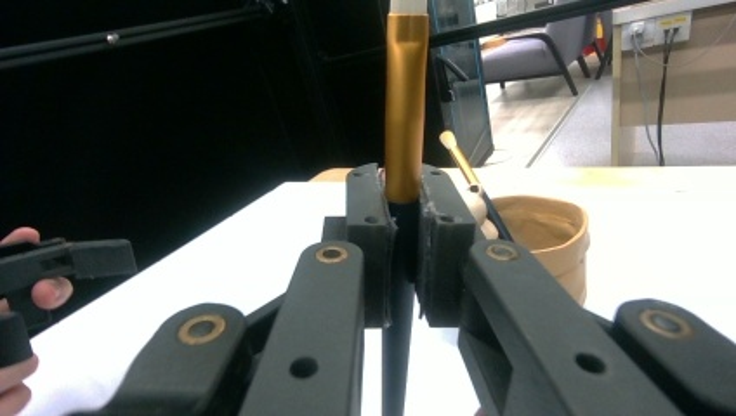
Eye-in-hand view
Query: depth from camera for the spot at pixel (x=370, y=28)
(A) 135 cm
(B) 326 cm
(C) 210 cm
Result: (A) 135 cm
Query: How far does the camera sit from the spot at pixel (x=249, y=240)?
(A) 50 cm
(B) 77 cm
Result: (A) 50 cm
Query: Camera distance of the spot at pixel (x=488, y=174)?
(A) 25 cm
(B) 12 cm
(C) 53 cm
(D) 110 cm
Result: (C) 53 cm
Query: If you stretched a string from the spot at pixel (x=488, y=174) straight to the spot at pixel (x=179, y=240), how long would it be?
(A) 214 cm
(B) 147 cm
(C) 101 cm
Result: (C) 101 cm
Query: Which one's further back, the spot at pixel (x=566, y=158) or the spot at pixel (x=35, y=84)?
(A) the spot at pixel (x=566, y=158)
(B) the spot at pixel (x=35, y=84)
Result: (A) the spot at pixel (x=566, y=158)
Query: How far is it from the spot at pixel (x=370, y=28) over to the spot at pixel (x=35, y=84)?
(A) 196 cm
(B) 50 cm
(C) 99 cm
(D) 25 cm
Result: (C) 99 cm
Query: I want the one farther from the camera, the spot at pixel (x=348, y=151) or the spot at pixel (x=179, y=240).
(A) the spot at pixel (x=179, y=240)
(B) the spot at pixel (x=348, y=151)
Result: (B) the spot at pixel (x=348, y=151)
